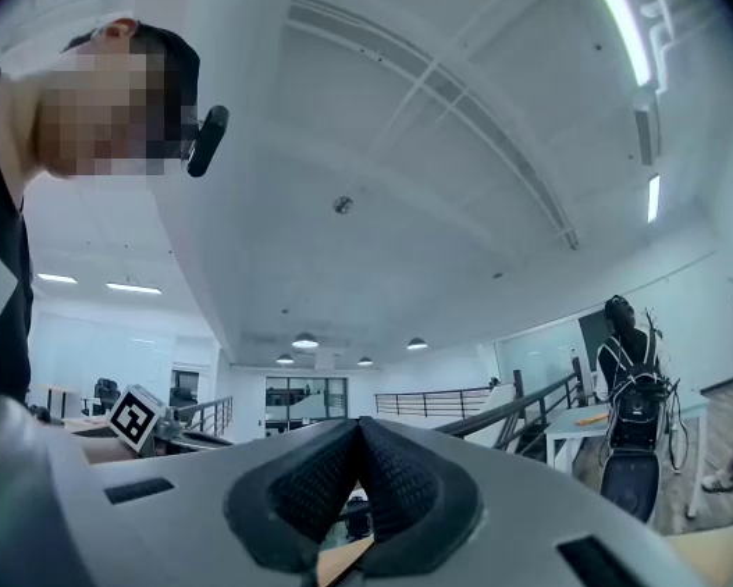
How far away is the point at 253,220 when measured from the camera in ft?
9.08

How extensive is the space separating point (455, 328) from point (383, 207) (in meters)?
4.33

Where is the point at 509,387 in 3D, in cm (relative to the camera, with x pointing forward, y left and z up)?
(390.4, -322.5, -202.2)

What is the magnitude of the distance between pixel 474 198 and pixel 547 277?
9.936 feet

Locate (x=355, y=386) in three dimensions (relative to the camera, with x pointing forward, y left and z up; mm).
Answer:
(7239, 398, -3394)

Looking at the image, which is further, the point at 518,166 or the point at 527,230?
the point at 527,230

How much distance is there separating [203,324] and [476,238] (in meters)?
6.30

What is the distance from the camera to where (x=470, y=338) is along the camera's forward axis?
535.2 centimetres

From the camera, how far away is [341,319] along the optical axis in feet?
20.06

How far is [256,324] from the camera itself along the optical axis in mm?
5958

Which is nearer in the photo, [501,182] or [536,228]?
[501,182]

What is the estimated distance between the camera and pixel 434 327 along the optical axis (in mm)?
6324

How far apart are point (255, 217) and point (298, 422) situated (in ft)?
22.88

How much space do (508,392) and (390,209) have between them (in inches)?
171.78

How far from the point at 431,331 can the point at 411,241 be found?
3768mm

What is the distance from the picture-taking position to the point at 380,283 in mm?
4648

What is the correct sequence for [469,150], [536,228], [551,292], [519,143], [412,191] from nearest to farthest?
[519,143]
[469,150]
[412,191]
[536,228]
[551,292]

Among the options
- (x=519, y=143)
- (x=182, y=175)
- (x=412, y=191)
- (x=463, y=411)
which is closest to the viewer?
(x=182, y=175)

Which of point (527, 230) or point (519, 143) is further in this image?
point (527, 230)

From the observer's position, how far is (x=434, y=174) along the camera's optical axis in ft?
7.87

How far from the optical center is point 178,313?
4053 mm

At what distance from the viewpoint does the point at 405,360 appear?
7308 millimetres

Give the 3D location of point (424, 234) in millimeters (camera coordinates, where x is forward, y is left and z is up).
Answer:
(3379, -959, 981)
